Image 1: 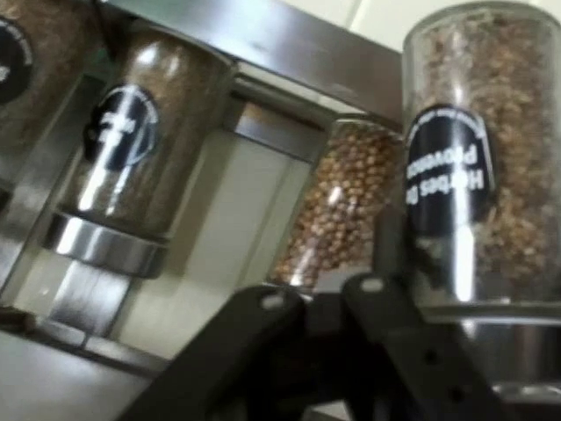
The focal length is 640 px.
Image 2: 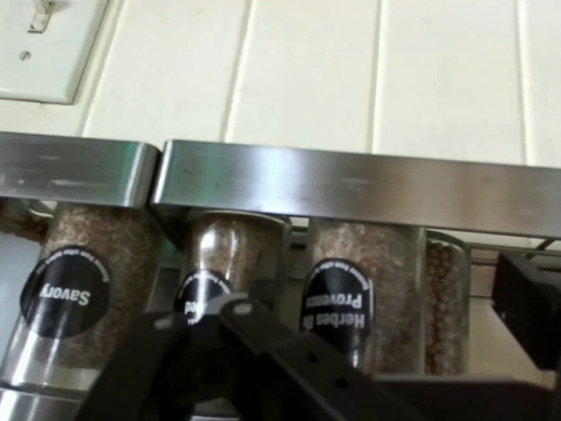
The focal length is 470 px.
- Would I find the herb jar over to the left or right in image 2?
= right
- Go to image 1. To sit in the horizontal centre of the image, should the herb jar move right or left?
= left
